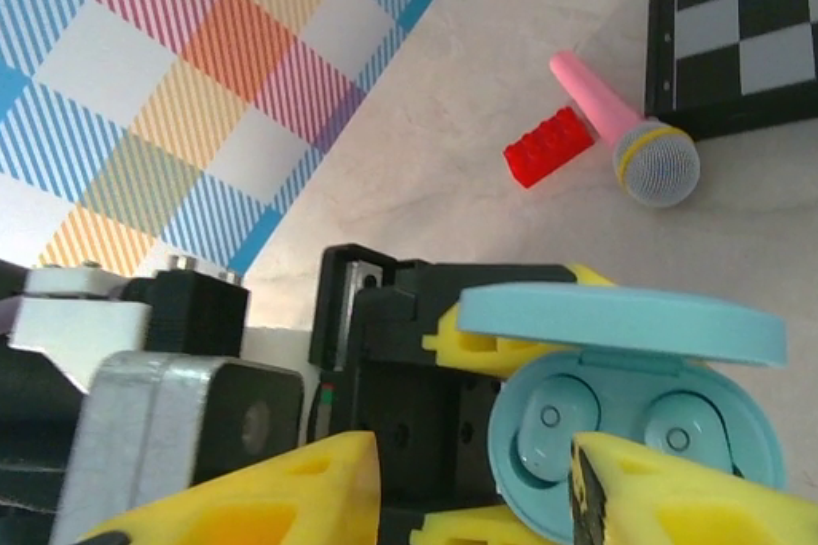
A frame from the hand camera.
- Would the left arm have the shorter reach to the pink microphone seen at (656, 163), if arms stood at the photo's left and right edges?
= no
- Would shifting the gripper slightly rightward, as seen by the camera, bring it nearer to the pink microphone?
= yes
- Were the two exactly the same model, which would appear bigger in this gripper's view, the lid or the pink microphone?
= the lid
